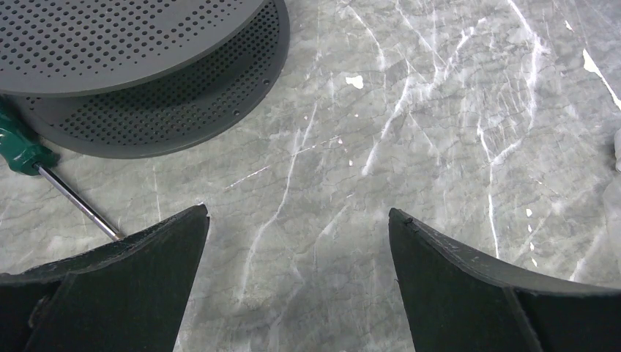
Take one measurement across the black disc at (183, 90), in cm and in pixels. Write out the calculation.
Actual span ≈ 16.0 cm
Edges: (49, 139), (287, 53)
Apparent span = sqrt((287 - 49)^2 + (139 - 53)^2) = 253 px
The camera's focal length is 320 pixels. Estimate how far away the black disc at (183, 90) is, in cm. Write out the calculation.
Distance = focal length * actual span / apparent span = 320 * 16.0 / 253 = 20.2 cm
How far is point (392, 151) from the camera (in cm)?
20.0
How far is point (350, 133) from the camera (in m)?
0.204
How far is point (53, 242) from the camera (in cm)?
17.2
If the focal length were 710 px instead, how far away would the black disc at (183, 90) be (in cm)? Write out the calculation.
Distance = focal length * actual span / apparent span = 710 * 16.0 / 253 = 44.9 cm
